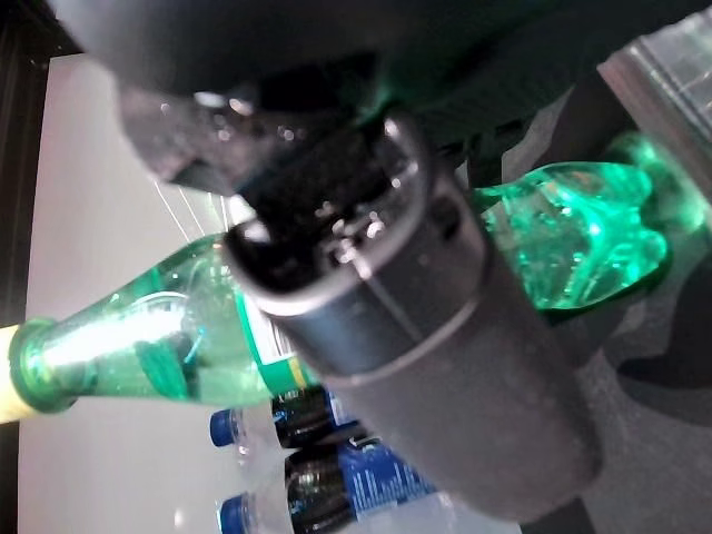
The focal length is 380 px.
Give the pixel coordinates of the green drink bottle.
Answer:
(167, 346)

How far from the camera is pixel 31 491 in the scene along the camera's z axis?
0.564 metres
